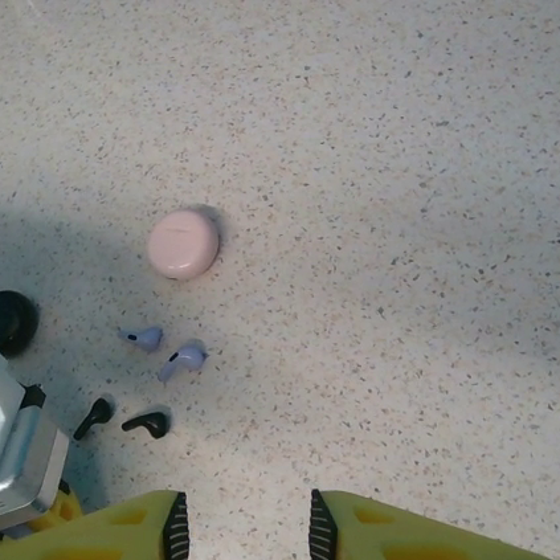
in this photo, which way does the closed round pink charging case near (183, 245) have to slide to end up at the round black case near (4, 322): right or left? Left
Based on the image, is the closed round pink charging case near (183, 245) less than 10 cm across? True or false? True
